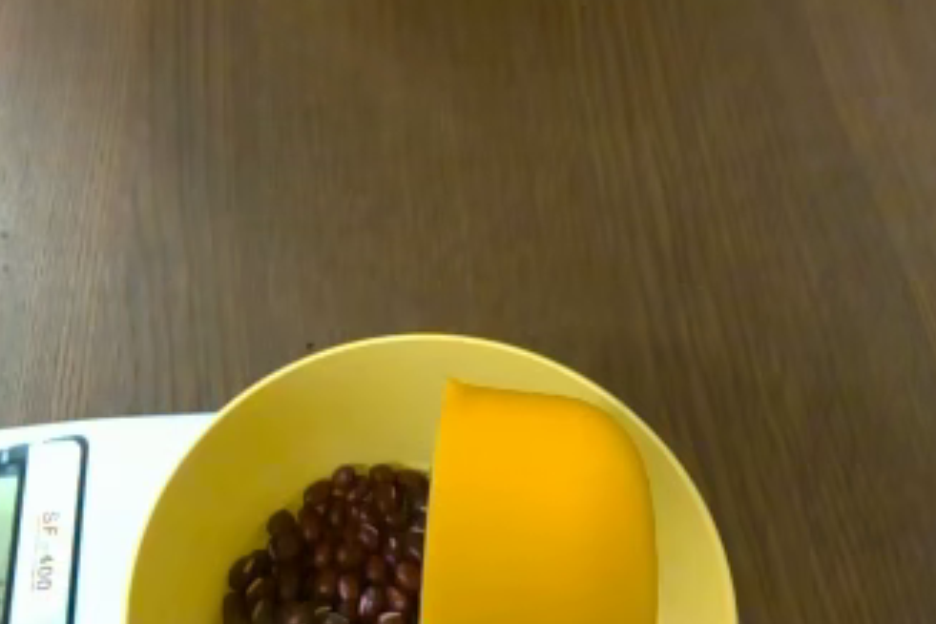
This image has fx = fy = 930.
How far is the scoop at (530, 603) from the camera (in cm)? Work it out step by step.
Real size ≈ 3.0 cm
Opposite edges: (425, 597), (657, 612)
Apparent size = sqrt((657 - 425)^2 + (612 - 597)^2) = 232 px
Distance from the camera = focal length * real size / apparent size = 930 * 3.0 / 232 = 12.0 cm
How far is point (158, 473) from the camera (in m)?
0.258
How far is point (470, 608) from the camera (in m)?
0.116
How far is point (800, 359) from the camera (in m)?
0.318
